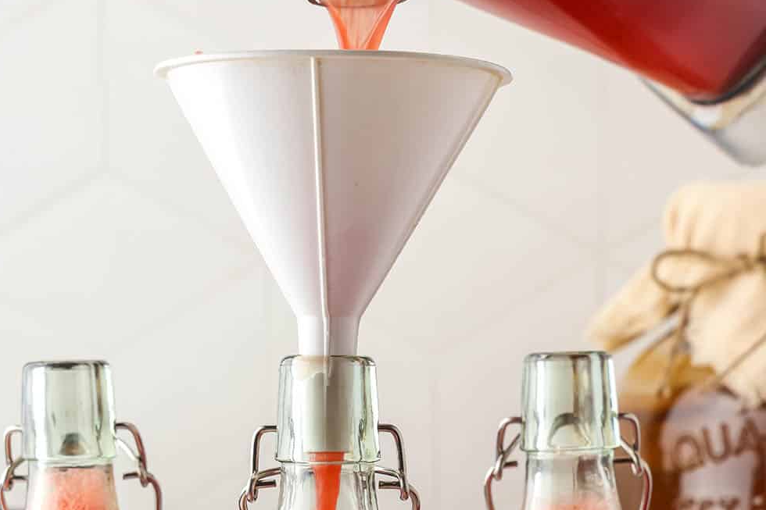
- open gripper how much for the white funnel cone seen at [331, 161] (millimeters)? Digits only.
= 92
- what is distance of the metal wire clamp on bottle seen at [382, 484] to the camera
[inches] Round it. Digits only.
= 33
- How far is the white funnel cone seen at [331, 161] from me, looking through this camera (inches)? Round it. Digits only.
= 31
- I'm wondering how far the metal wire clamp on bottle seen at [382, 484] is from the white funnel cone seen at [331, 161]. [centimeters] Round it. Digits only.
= 11
